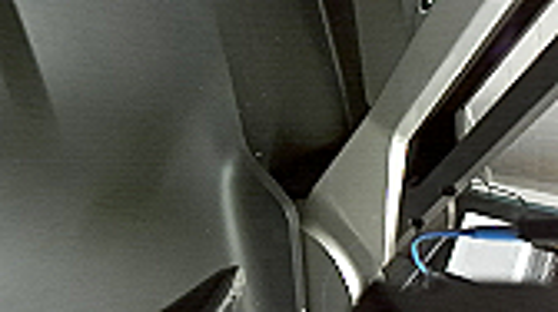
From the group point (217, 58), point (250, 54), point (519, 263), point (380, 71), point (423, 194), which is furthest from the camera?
point (519, 263)

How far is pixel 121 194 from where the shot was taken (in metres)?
0.195

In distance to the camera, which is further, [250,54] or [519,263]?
[519,263]

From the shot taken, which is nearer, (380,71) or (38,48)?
(38,48)

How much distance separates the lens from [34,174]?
0.164 m

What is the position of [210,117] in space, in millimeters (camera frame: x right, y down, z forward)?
(-51, -37, 236)

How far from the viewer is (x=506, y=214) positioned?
1.043 meters

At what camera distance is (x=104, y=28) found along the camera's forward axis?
0.606 feet

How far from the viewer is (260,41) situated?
0.314 m

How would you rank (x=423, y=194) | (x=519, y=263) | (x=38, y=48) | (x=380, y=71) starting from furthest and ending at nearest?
1. (x=519, y=263)
2. (x=380, y=71)
3. (x=423, y=194)
4. (x=38, y=48)

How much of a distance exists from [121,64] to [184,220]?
0.116m

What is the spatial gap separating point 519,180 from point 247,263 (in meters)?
1.854

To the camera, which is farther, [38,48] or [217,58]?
[217,58]

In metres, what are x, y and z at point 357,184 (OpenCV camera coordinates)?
(0.060, 0.014, 0.217)

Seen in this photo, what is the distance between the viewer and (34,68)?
161mm

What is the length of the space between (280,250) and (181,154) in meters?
0.110

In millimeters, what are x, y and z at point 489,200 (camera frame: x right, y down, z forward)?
(791, 134, 1089)

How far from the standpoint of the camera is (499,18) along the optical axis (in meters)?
0.144

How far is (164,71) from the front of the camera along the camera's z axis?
0.211m

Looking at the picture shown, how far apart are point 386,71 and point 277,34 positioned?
160 mm

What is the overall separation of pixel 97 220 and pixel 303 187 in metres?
0.173

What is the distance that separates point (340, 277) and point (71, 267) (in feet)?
0.601

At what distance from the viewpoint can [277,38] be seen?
32.8cm
